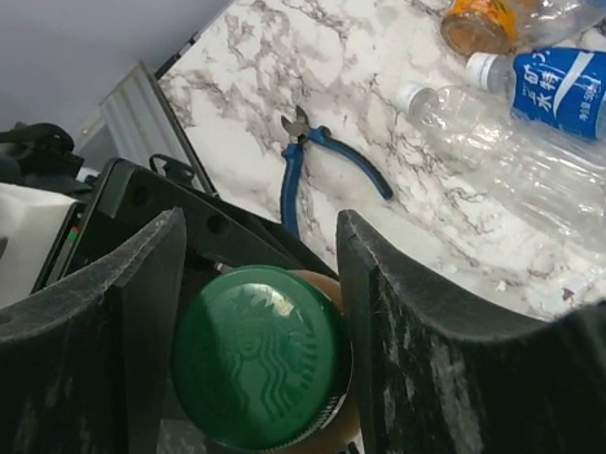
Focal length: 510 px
1. To move the bottle at pixel 477,25 farther from the frame's centre, would a left or right pan of the camera help?
Options: left | right
left
2. In a horizontally flipped, selfie-style version of this photo, is the bottle at pixel 477,25 on the left or right?
Options: right | left
left
